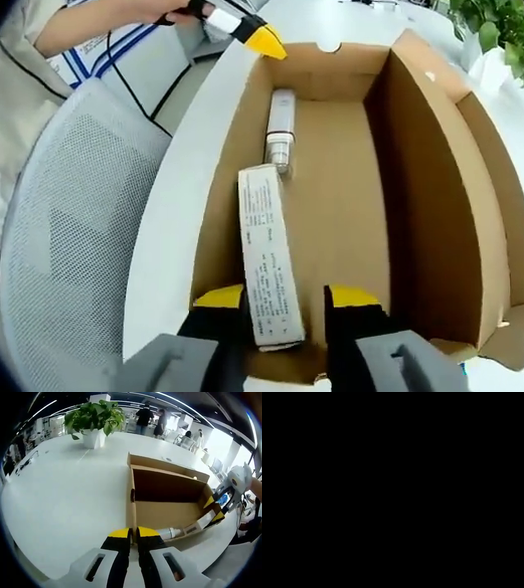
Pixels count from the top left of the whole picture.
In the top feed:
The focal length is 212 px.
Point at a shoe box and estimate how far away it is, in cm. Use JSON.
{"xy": [437, 208], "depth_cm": 12.5}
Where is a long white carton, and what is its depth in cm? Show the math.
Location: (268, 254)
Edges: (243, 261), (290, 253)
Size in the image = √((290 - 243)² + (261 - 253)²) = 48 px
Real size ≈ 2.7 cm
Distance from the camera = focal length × real size / size in the image = 212 × 2.7 / 48 = 11.9 cm
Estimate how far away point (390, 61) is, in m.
0.19
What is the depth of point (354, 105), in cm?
25.5
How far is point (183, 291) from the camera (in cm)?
17.0
